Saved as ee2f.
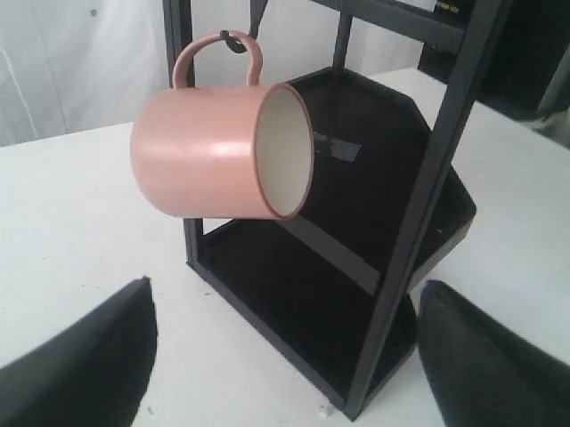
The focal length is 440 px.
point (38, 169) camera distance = 61 cm
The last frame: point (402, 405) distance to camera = 37 cm
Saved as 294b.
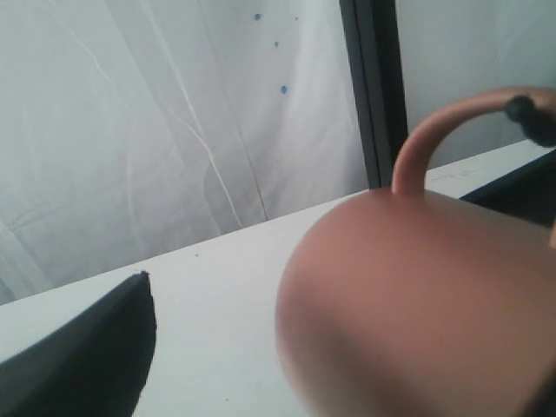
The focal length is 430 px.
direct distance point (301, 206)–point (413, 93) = 25 cm
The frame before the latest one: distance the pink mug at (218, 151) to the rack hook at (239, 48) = 6 cm
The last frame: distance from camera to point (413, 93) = 68 cm
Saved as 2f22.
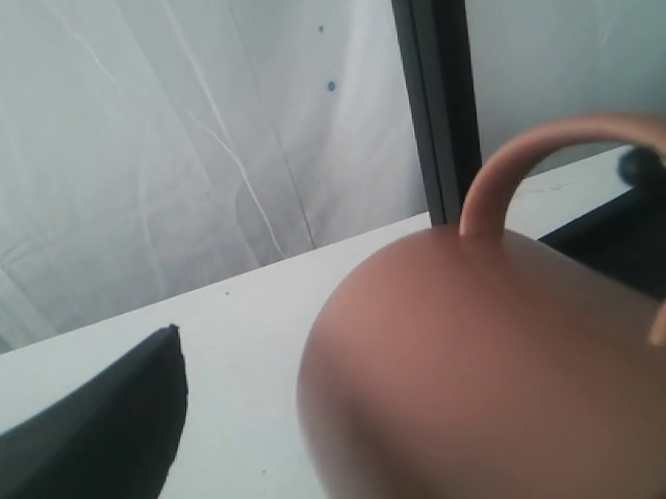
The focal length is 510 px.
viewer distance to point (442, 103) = 16 cm
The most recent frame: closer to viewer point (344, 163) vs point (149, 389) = point (149, 389)
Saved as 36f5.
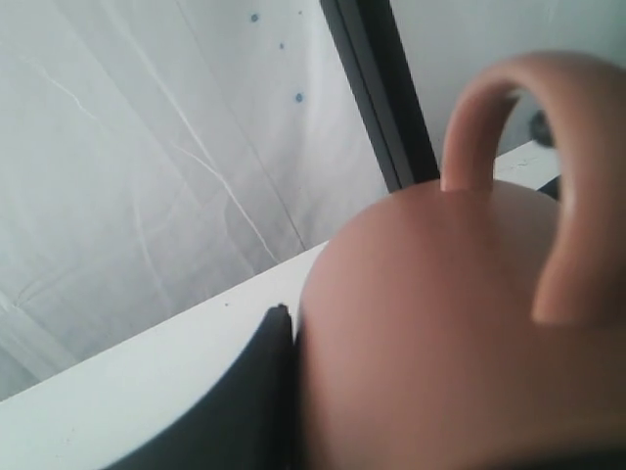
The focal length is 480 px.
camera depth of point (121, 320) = 69 cm
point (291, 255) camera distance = 70 cm
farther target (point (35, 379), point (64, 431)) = point (35, 379)
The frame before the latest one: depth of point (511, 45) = 63 cm
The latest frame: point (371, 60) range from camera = 15 cm
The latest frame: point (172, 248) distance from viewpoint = 66 cm
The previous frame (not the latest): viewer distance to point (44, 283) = 66 cm
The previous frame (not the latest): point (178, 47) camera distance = 55 cm
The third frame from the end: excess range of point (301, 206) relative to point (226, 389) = 33 cm
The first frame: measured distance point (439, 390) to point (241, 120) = 17 cm
